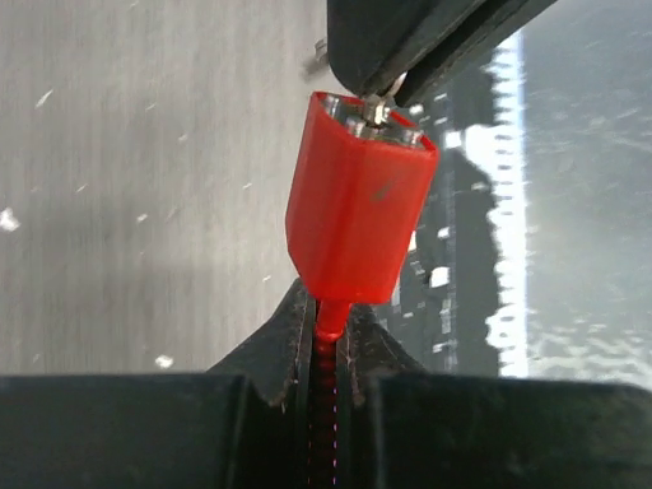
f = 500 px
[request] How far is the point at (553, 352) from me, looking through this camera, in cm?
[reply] Looks like 37.8 cm.
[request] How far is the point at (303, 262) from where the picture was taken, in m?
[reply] Around 0.093 m.
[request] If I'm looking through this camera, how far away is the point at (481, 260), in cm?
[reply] It's roughly 35.2 cm from the lens.
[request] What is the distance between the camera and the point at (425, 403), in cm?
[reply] Close to 3.4 cm.
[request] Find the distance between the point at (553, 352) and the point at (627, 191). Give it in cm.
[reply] About 15.2 cm, straight-line.
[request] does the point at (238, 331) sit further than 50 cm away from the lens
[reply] no
